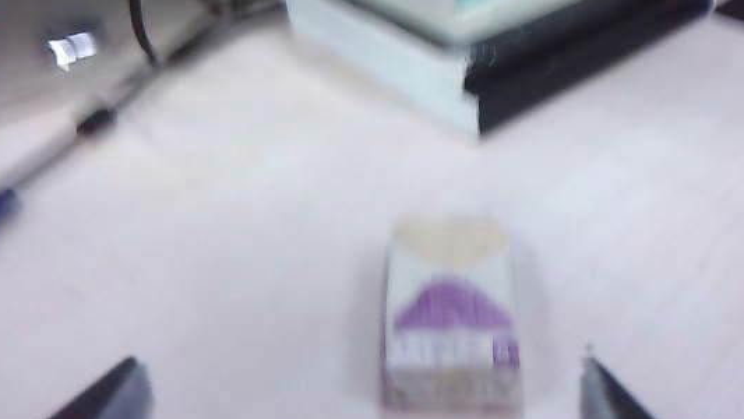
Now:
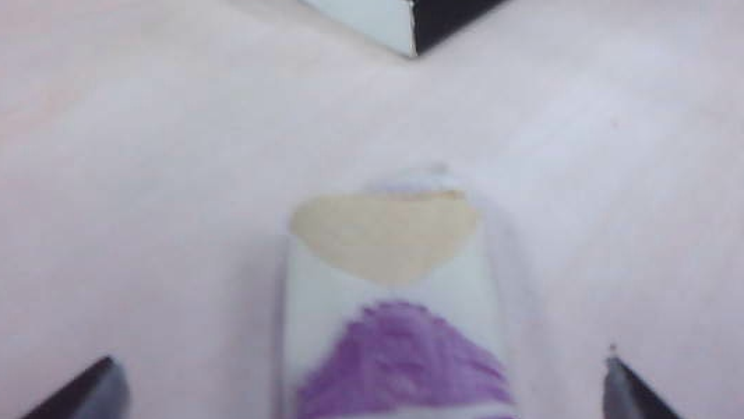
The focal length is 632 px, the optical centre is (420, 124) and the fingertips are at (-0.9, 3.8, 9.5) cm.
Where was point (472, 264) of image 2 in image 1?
[500, 261]
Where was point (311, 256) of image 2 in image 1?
[405, 248]
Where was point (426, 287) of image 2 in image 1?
[470, 270]
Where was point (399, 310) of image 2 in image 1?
[454, 280]
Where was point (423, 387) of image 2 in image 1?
[463, 318]
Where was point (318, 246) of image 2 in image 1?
[409, 243]
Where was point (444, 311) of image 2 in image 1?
[479, 282]
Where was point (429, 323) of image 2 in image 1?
[470, 288]
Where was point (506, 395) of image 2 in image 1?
[510, 328]
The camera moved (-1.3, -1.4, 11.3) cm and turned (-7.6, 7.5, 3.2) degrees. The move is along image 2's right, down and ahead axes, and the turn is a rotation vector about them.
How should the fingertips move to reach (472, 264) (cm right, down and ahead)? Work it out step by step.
Match in image 1: (500, 261)
Lens distortion: small
With the camera's turn undone = (500, 261) rotated by (7.6, -7.5, -3.2) degrees = (421, 172)
Disparity in y = 172 - 264 = -92 px
Pixels from centre = 172 - 124 = 48 px
Depth = (focal length * move down - pixels from centre * move ahead) / disparity = (632 * (-1.4) - 48 * 11.3) / (-92) = (-884.8 - 542.4) / (-92) = -1427.2 / (-92) = 15.5 cm
Right of the camera = (x - centre x) * depth / focal length = (472 - 420) * 15.5 / 632 = 1.3 cm
Down from the camera = (y - centre y) * depth / focal length = (264 - 124) * 15.5 / 632 = 3.4 cm
Offset = (right, down, depth) - fingertips = (1.3, 3.4, 15.5) - (-0.9, 3.8, 9.5) = (2.2, -0.4, 6.0) cm
Between the fingers? no
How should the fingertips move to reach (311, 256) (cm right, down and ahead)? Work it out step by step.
Match in image 1: (405, 248)
Lens distortion: small
With the camera's turn undone = (405, 248) rotated by (7.6, -7.5, -3.2) degrees = (327, 166)
Disparity in y = 166 - 256 = -90 px
Pixels from centre = 166 - 124 = 42 px
Depth = (focal length * move down - pixels from centre * move ahead) / disparity = (632 * (-1.4) - 42 * 11.3) / (-90) = (-884.8 - 474.6) / (-90) = -1359.4 / (-90) = 15.1 cm
Right of the camera = (x - centre x) * depth / focal length = (311 - 420) * 15.1 / 632 = -2.6 cm
Down from the camera = (y - centre y) * depth / focal length = (256 - 124) * 15.1 / 632 = 3.2 cm
Offset = (right, down, depth) - fingertips = (-2.6, 3.2, 15.1) - (-0.9, 3.8, 9.5) = (-1.7, -0.6, 5.6) cm
Between the fingers? no
